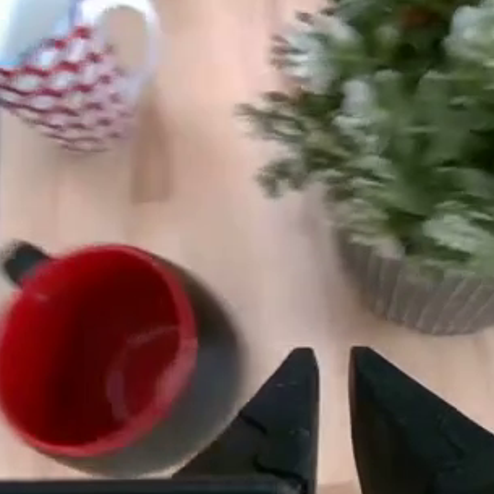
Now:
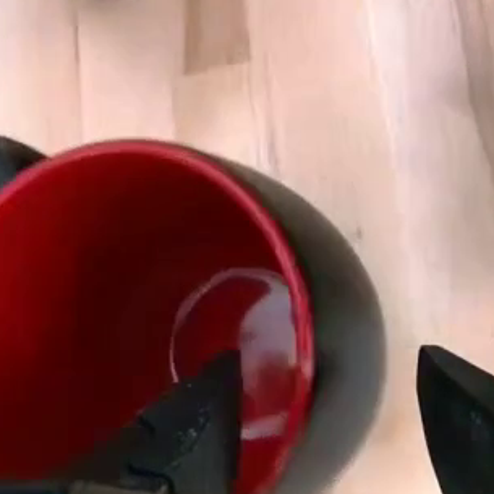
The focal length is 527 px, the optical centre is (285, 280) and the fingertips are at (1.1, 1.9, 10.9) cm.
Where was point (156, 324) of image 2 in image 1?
[104, 362]
